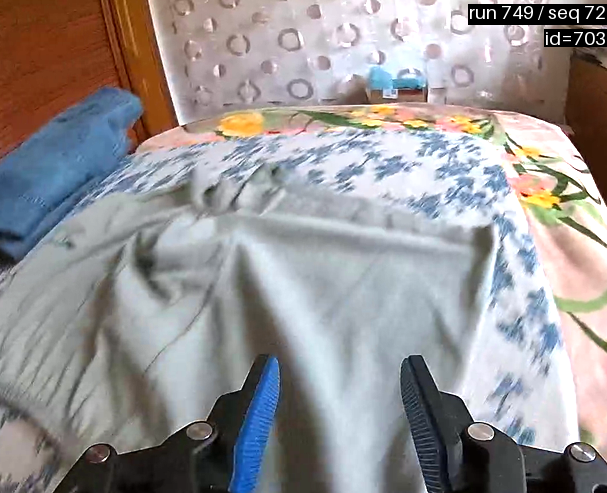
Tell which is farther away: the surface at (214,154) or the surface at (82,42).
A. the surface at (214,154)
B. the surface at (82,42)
B
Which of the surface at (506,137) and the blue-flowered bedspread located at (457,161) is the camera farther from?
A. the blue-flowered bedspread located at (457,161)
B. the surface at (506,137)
B
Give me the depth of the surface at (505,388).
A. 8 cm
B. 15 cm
B
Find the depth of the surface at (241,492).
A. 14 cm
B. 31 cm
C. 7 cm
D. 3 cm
C
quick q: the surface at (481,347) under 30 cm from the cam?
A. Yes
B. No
A
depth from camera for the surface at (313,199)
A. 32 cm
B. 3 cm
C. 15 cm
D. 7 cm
A
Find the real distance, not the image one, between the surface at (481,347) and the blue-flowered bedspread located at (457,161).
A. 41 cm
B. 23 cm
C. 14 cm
B
